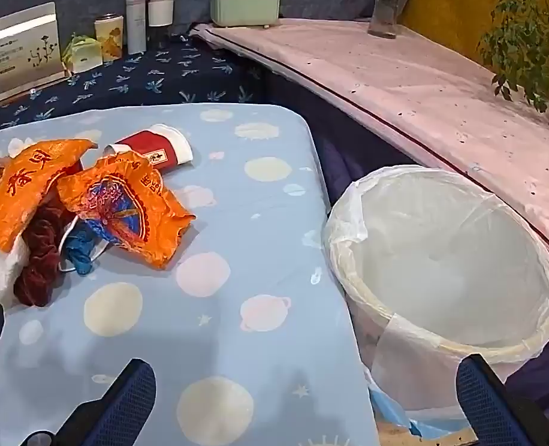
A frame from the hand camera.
Which one is more in the foreground, the point at (90, 183) or the point at (492, 149)? point at (90, 183)
How far does the camera sit from the point at (48, 335)? (Unit: inches) 9.9
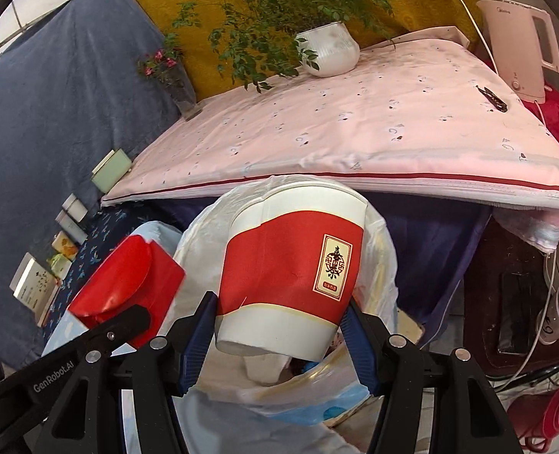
Which one is more in the foreground, the point at (347, 40) or the point at (415, 351)? point at (415, 351)
How far does the camera sit from the point at (170, 374)? (Unit: inches) 2.4
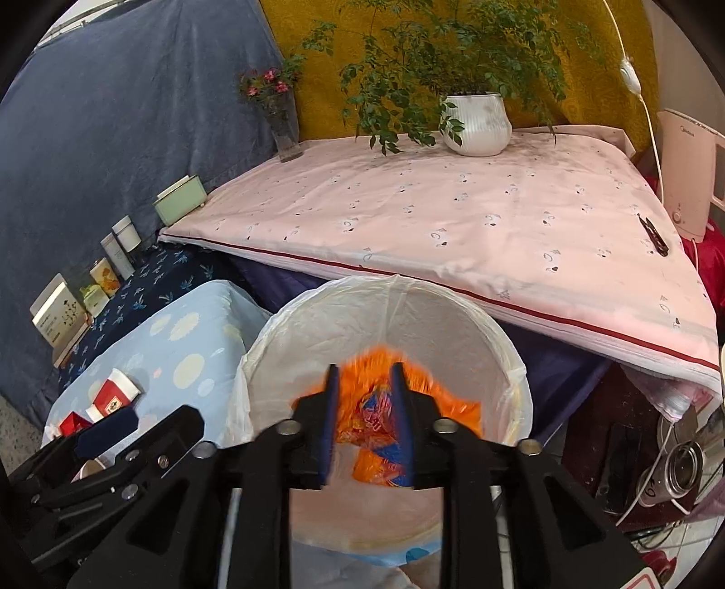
Which one is more in the foreground, the point at (221, 432) or the point at (367, 406)? point at (367, 406)
How far does the camera sit from the point at (248, 105)? (Unit: inches) 35.1
